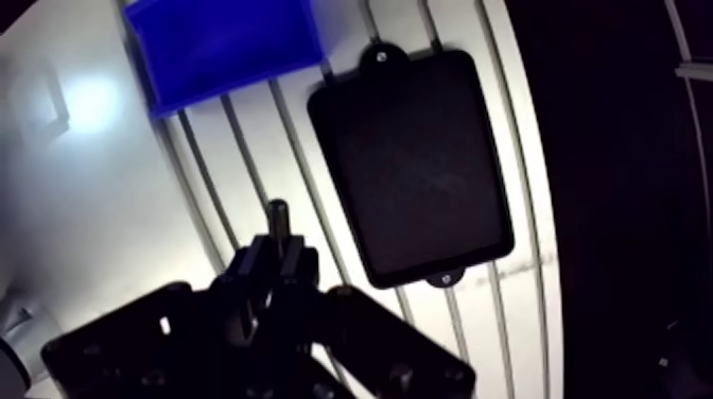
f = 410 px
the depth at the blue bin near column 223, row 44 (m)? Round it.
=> 0.34 meters
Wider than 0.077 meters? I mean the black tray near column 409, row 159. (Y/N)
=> Y
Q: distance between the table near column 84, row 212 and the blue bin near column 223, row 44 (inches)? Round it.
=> 10 inches
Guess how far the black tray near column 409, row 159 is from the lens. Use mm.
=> 362 millimeters
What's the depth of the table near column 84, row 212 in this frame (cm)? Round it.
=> 40 centimeters
